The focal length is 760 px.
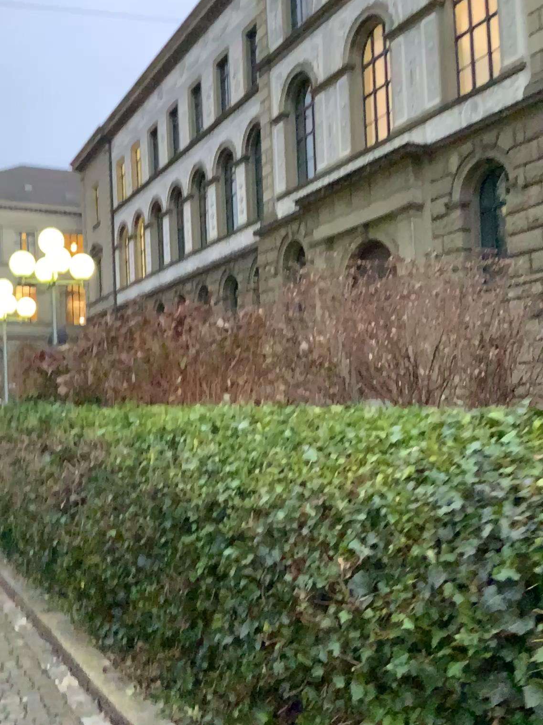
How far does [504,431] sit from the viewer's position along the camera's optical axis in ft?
8.09

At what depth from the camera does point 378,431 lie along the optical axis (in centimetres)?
298

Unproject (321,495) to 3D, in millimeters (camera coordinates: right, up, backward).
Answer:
(180, -486, -2765)

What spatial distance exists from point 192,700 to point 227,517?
85 centimetres

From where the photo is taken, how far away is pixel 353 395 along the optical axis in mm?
3462

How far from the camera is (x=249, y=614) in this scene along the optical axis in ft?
9.83

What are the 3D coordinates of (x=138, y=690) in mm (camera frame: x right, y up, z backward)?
(-679, -1665, -3856)

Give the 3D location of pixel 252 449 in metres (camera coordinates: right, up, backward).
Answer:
(-0.09, -0.40, -3.45)

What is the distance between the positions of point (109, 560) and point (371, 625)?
2.59 meters

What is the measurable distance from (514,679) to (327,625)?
29.0 inches

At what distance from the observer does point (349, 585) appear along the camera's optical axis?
242cm

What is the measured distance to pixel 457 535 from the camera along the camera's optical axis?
214 centimetres

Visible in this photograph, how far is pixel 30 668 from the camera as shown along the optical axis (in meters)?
4.41

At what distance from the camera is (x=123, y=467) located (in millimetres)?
4436

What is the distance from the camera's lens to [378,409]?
3.23m
